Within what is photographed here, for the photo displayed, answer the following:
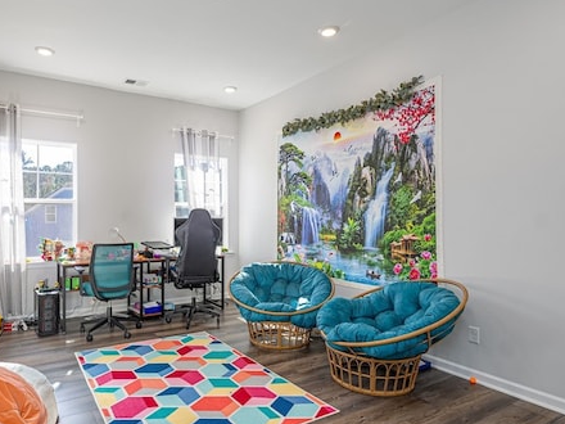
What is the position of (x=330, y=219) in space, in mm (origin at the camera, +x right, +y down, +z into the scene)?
(508, 79, 4341)

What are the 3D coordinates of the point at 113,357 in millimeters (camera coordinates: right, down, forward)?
(-1498, 1290, 3277)

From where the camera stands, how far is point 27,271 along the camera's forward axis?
4.19 metres

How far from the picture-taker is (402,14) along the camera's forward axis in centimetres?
331

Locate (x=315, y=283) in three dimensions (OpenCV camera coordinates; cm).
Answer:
(32, 73, 402)

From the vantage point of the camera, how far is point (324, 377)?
3092 millimetres

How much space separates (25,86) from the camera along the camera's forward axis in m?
4.22

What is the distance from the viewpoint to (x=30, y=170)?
14.2ft

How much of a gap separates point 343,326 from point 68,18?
3.31 meters

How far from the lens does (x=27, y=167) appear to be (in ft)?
14.2

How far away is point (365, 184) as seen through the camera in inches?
156

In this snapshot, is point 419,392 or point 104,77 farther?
point 104,77

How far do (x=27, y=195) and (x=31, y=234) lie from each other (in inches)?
18.1

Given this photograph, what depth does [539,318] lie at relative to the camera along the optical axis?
280 cm

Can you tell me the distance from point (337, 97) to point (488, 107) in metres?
1.63

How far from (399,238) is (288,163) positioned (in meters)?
1.86

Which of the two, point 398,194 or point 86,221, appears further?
point 86,221

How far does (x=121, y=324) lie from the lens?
13.0ft

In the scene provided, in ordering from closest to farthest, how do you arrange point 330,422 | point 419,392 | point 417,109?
1. point 330,422
2. point 419,392
3. point 417,109

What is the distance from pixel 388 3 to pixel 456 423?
298 cm

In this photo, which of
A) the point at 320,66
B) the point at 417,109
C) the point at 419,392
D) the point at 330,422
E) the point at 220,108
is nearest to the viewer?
the point at 330,422

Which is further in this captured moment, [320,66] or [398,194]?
[320,66]

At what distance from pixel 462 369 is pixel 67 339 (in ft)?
11.9
